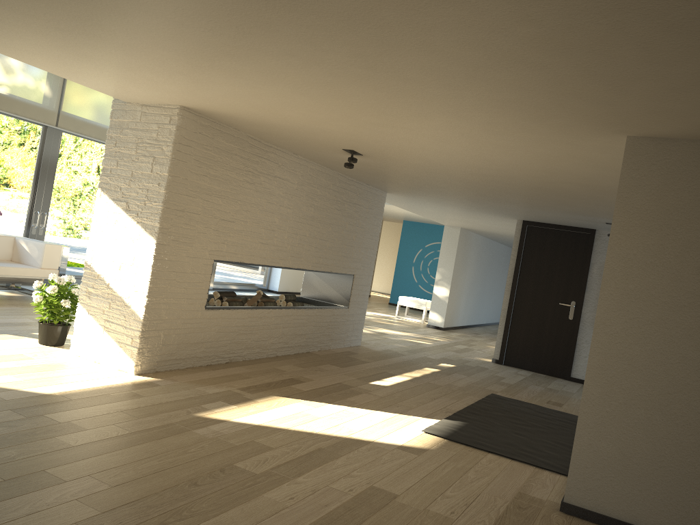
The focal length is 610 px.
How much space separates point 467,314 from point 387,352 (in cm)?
550

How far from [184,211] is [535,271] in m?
5.10

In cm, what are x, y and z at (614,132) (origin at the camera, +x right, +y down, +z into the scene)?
(134, -62, 307)

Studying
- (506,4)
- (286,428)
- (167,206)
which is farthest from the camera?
(167,206)

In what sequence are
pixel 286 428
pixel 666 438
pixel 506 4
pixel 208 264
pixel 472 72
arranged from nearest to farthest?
pixel 506 4 < pixel 472 72 < pixel 666 438 < pixel 286 428 < pixel 208 264

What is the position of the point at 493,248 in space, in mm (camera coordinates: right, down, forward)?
(3224, -140, 13647)

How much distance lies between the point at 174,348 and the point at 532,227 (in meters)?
5.21

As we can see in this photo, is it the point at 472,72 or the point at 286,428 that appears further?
the point at 286,428

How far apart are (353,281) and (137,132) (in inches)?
133

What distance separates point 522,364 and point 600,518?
5.10 metres

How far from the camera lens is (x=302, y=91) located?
3.33m

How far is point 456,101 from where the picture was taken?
3.01 m

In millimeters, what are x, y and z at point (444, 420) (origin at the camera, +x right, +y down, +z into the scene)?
(708, 1236, 4531)

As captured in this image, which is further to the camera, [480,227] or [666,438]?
[480,227]

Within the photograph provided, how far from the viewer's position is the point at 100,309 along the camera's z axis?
4.53 metres

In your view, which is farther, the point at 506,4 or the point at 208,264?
the point at 208,264

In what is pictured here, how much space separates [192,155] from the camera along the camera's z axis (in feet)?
14.8

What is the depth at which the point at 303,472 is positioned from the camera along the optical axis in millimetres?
3027

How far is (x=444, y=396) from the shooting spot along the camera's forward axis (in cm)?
545

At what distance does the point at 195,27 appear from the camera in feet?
8.44

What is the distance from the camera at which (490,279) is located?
13.9m

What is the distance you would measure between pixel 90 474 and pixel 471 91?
94.0 inches

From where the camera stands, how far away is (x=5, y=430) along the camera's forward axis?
2.91 m
